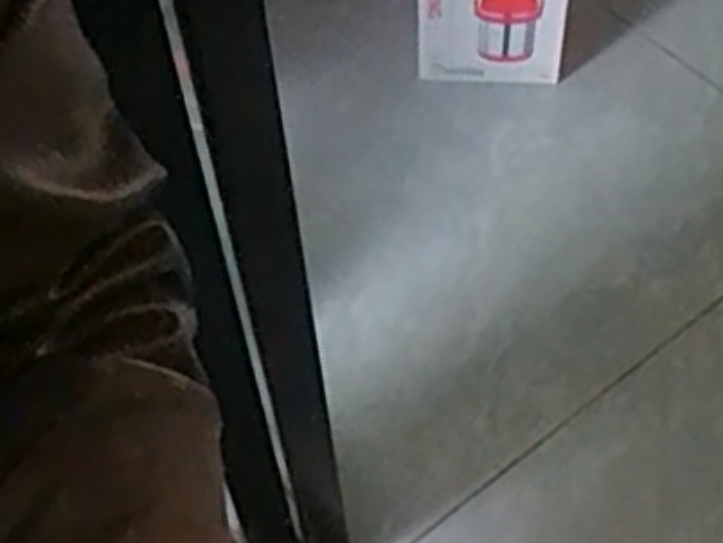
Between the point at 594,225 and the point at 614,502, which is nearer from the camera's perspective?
the point at 614,502

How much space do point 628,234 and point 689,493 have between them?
31.7cm

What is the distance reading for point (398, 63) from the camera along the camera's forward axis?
1.355m

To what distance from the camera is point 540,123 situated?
132.5 cm

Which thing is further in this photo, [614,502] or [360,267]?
[360,267]

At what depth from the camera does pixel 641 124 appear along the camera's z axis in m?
1.311

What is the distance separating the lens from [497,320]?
3.839 feet

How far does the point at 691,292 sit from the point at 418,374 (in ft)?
1.048

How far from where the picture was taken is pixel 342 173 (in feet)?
4.067

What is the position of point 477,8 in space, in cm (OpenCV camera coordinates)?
(13.7, -31.0, 124.4)

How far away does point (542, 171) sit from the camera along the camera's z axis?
4.230ft

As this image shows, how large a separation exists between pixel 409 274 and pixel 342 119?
222 mm

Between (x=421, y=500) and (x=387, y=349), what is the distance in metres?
0.174

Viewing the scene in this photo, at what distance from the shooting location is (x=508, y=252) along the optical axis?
122.0cm

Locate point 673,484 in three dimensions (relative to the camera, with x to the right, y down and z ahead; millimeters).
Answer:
(303, 206, 1042)

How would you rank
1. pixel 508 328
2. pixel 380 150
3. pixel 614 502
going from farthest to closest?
1. pixel 380 150
2. pixel 508 328
3. pixel 614 502

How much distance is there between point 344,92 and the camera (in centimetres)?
131.1

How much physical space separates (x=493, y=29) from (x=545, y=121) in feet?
0.446

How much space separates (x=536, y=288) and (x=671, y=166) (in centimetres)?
24.0

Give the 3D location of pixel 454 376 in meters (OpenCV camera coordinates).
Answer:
(0.097, 0.108, 1.115)

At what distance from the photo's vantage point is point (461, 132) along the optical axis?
1318 millimetres

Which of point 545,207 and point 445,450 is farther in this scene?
point 545,207

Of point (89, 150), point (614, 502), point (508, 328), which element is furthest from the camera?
point (508, 328)
